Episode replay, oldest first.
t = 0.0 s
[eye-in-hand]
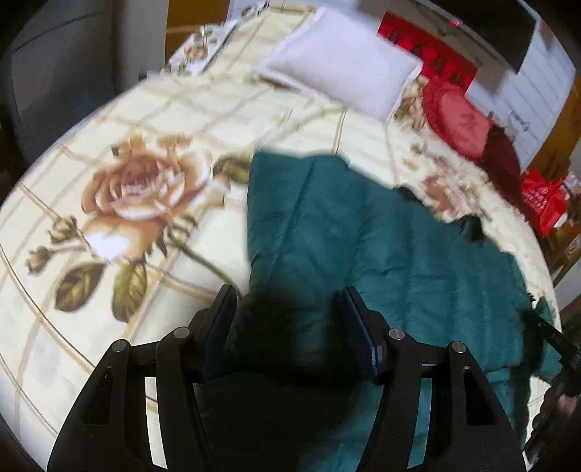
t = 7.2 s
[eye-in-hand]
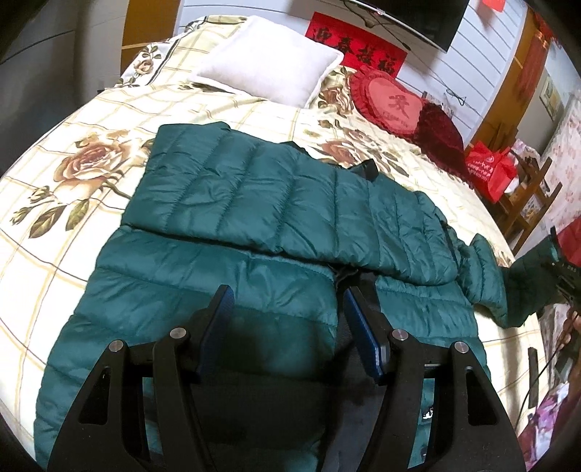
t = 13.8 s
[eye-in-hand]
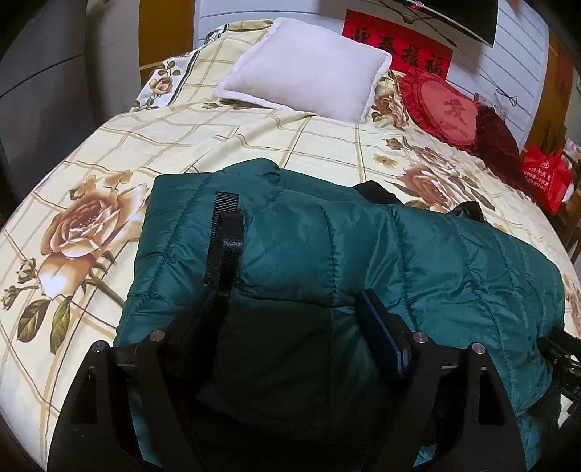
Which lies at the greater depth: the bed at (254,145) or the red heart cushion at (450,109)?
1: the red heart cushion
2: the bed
1
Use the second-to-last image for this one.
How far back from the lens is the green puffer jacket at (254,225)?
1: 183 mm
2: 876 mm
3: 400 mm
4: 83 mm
1
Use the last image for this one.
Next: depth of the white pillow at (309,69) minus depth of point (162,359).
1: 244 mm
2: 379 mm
2
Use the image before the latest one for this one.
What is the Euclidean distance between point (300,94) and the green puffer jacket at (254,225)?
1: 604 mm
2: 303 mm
1
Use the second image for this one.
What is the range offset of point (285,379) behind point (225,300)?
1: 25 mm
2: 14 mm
1
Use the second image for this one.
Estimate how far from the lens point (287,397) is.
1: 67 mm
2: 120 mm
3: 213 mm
2
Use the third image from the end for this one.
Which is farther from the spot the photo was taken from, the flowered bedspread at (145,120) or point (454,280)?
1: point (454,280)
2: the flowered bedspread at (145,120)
2
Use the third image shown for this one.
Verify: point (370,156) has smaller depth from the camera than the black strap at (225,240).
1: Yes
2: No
2
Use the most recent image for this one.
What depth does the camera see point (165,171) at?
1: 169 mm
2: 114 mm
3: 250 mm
3
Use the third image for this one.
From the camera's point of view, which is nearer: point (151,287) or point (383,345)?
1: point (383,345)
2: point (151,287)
1
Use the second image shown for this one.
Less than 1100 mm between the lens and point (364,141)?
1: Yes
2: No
1
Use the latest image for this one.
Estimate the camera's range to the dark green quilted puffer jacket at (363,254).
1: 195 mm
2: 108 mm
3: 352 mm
2
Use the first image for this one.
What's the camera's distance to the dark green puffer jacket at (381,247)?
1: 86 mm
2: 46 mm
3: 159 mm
3
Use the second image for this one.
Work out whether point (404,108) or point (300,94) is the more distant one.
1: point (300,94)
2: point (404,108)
2
